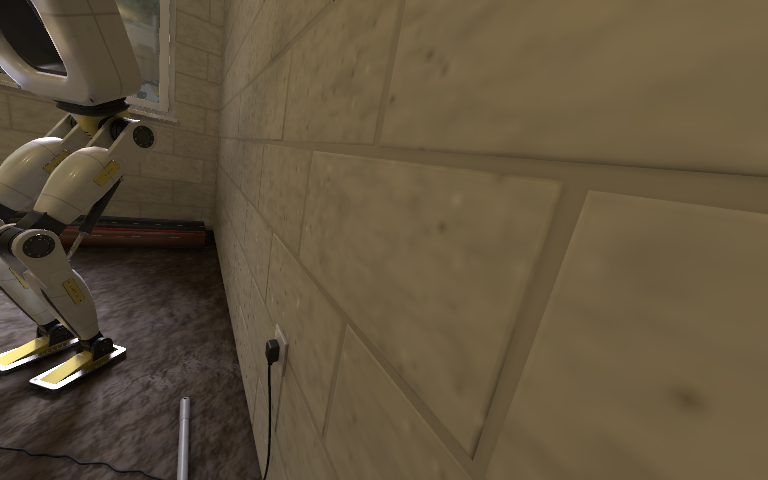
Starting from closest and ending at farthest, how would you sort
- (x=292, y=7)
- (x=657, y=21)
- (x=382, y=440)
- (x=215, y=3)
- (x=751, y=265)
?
(x=751, y=265)
(x=657, y=21)
(x=382, y=440)
(x=292, y=7)
(x=215, y=3)

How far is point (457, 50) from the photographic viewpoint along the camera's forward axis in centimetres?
23.3

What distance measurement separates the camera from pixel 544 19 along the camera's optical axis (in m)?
0.17

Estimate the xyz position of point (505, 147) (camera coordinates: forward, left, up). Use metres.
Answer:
(0.194, -0.085, 0.065)

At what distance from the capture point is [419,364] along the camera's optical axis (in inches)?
10.22

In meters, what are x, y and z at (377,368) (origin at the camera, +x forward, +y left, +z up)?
(0.318, 0.007, -0.147)

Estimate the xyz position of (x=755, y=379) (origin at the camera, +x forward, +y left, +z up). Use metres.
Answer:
(0.107, -0.143, -0.054)

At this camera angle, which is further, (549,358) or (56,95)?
(56,95)

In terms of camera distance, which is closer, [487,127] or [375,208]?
[487,127]

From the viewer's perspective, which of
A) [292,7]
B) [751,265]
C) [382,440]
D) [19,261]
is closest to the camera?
[751,265]

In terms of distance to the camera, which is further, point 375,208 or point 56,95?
point 56,95

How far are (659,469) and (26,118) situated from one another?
335.5 centimetres

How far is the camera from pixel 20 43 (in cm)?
81.0

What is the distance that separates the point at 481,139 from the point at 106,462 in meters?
1.17

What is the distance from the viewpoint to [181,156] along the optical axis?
248.0 cm

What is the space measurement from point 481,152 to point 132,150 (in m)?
1.22

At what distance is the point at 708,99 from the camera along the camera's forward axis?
118mm

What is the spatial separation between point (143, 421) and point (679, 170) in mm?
1292

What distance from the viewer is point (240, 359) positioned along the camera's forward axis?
44.54 inches

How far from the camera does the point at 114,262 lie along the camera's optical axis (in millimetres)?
1778

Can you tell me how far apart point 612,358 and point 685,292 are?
0.05 metres

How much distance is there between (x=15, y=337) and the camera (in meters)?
1.07

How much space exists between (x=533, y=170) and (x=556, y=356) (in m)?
0.12
